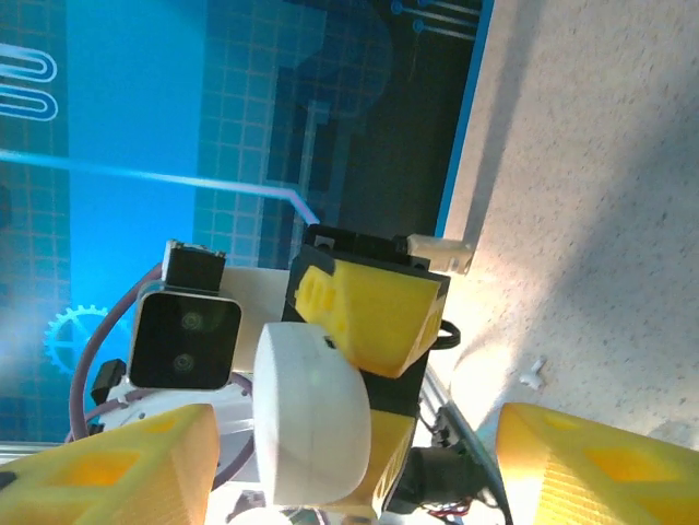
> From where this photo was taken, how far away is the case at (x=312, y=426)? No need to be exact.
approximately 4 inches
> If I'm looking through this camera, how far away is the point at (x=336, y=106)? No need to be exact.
approximately 27 inches
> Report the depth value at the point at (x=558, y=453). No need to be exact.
approximately 3 inches
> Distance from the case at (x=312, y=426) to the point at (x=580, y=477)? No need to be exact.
approximately 2 inches
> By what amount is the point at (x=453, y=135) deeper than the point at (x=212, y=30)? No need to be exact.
approximately 4 inches
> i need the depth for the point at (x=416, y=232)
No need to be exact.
approximately 30 inches
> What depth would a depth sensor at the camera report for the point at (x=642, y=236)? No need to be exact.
approximately 12 inches
